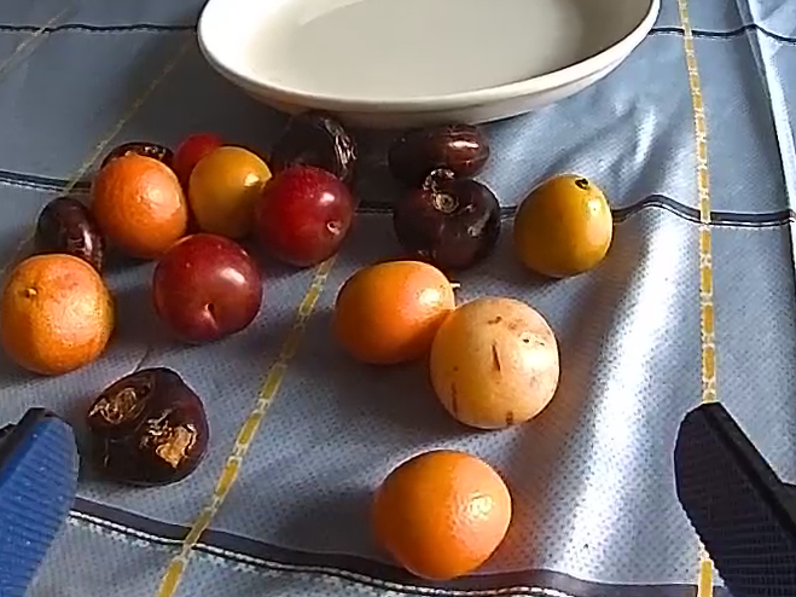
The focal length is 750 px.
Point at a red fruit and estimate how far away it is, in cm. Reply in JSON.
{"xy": [208, 277], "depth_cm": 26.0}
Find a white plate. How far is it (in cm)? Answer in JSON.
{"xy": [410, 21], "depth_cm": 43.9}
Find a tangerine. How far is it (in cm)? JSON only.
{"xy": [54, 305], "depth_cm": 25.3}
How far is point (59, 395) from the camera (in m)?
0.263
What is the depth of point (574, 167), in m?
0.325
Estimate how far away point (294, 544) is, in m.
0.206
